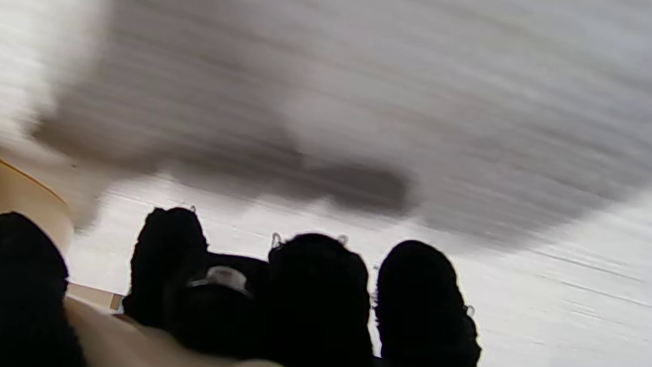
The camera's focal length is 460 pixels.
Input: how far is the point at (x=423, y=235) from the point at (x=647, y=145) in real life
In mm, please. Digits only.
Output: 64
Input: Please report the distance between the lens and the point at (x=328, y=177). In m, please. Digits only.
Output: 0.107
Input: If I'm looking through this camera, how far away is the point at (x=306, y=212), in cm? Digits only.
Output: 13.2
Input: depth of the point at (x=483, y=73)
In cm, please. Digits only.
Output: 6.7
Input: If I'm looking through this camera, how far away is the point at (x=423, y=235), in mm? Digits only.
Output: 134
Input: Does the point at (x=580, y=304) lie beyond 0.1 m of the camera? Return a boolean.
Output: True
